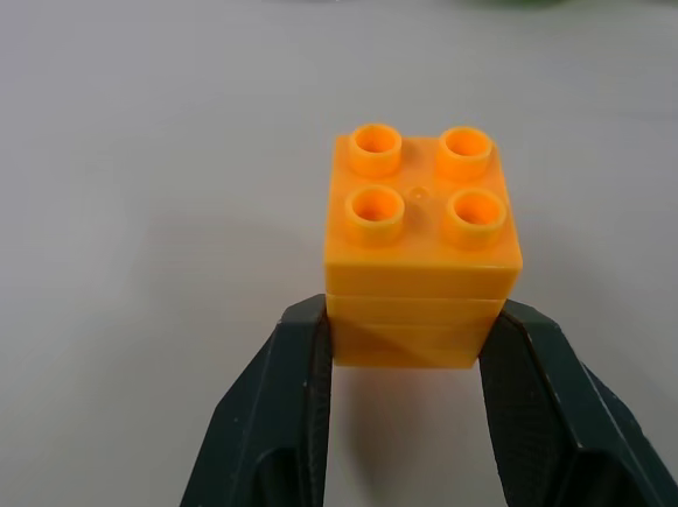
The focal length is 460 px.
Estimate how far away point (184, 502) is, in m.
0.06
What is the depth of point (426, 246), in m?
0.08
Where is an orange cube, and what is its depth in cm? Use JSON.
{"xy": [420, 250], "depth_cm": 7.6}
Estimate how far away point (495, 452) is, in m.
0.08
